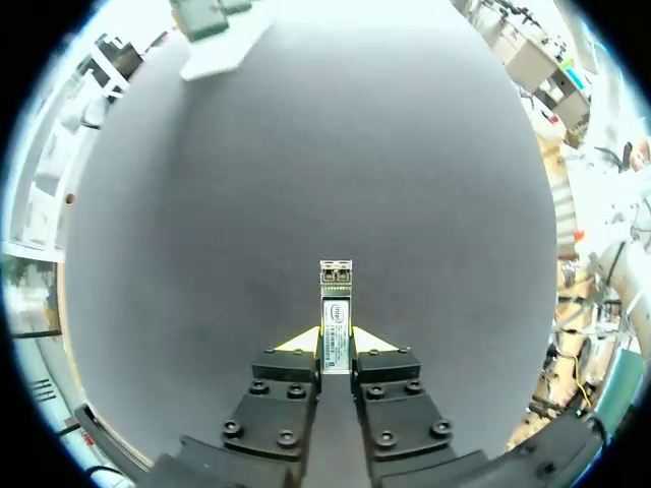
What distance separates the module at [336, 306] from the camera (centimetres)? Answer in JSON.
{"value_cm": 9.7}

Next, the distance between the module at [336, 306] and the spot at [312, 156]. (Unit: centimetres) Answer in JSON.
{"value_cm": 10.2}

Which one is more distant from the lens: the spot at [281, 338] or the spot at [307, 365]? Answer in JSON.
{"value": "spot at [281, 338]"}

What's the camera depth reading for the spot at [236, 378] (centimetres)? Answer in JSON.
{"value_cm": 11.8}

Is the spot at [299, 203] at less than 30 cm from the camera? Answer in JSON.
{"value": true}

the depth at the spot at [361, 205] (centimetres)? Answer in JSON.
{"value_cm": 13.6}

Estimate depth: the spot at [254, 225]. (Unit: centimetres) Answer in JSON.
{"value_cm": 13.2}

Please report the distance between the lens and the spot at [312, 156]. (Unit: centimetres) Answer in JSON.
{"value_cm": 13.9}

